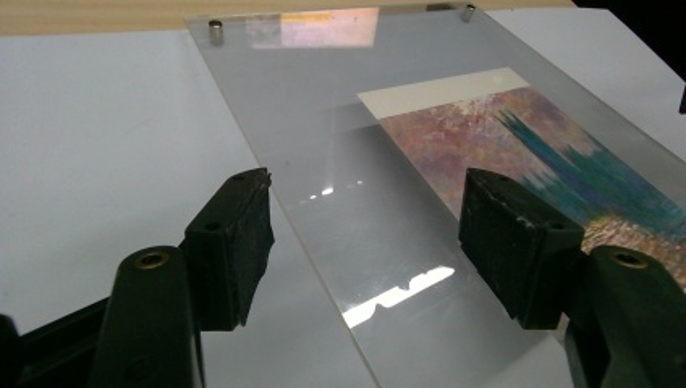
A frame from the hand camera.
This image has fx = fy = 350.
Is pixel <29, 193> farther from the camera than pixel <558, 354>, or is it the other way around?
pixel <558, 354>

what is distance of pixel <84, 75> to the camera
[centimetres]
approx. 18.0 cm

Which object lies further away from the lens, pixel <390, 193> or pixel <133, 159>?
pixel <390, 193>

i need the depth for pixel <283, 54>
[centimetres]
approx. 23.0 cm

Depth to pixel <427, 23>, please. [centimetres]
approx. 29.6 cm

